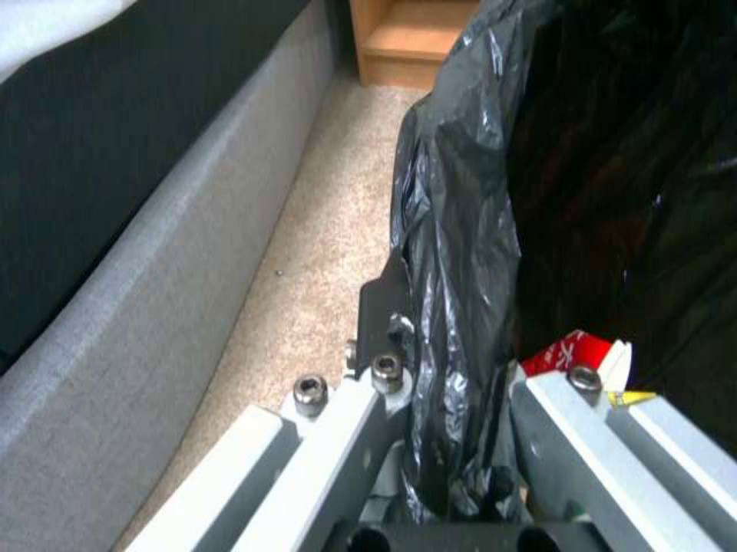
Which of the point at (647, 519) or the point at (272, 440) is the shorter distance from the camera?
the point at (647, 519)
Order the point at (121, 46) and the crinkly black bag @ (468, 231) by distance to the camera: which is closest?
the crinkly black bag @ (468, 231)
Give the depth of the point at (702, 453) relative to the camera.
72 mm
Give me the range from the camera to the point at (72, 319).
334 mm
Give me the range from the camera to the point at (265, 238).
601 mm
